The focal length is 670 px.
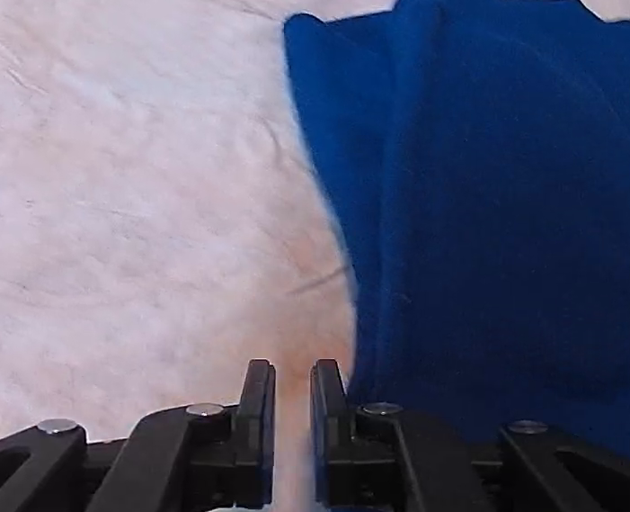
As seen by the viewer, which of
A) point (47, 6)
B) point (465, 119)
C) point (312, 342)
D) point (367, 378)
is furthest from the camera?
point (47, 6)

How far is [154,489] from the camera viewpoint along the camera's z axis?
0.076 meters

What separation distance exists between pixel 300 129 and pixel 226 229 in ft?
0.181

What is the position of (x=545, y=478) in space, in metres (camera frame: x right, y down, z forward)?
(0.029, 0.028, 0.079)

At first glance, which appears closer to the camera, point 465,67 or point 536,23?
point 465,67

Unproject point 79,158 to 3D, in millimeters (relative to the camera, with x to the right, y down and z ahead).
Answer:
(-77, -31, 208)

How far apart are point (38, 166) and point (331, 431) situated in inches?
5.70

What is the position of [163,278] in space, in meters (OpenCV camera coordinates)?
(-0.044, 0.007, 0.190)

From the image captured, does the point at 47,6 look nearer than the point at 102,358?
No

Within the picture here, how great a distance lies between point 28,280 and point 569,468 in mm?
151

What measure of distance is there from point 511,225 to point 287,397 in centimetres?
8.5

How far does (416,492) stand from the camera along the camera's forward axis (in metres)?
0.077

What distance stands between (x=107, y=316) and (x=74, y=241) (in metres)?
0.027

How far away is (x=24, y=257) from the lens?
18.2 cm

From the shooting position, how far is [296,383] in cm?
18.1

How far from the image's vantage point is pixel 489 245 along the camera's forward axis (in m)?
0.194

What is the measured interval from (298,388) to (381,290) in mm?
35

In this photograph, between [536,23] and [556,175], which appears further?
[536,23]

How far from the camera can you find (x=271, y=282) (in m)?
0.198

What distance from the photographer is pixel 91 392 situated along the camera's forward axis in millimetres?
165

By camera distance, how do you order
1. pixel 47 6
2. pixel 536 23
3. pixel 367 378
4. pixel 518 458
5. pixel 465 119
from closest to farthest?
pixel 518 458
pixel 367 378
pixel 465 119
pixel 47 6
pixel 536 23

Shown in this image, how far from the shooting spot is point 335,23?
0.914ft

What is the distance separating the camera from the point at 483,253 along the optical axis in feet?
0.629
